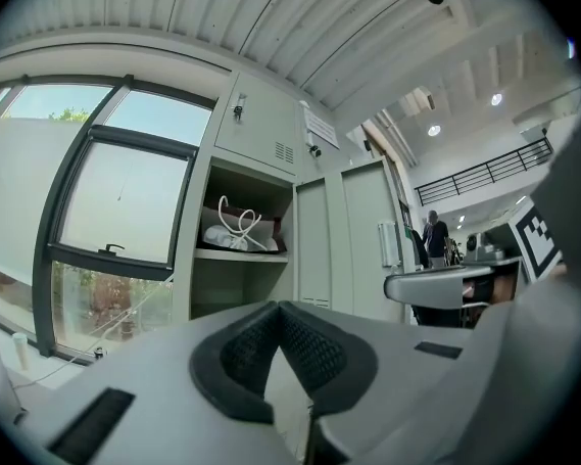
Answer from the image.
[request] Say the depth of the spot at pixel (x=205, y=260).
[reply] about 60 cm
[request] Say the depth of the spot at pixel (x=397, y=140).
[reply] about 443 cm
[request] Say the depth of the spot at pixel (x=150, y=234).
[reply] about 70 cm
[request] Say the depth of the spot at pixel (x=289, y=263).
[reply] about 44 cm
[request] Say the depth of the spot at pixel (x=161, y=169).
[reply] about 76 cm
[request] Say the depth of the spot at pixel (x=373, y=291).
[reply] about 29 cm
